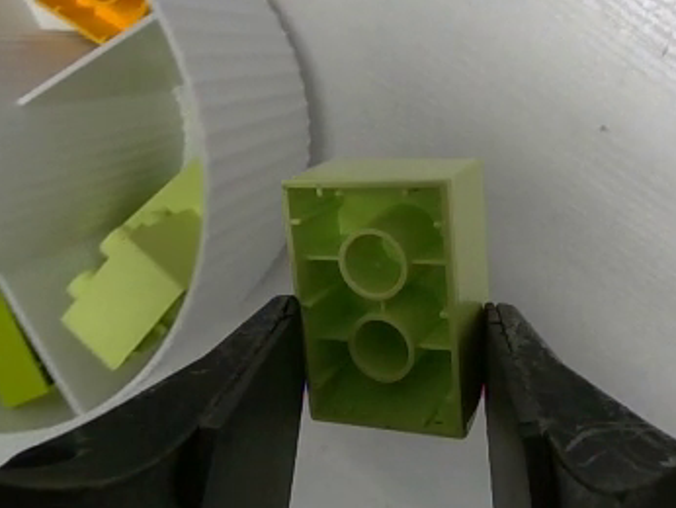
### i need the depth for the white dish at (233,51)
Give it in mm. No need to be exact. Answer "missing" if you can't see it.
194

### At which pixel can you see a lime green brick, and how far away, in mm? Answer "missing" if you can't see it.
(383,296), 134 mm

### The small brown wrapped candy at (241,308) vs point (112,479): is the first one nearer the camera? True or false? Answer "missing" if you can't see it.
missing

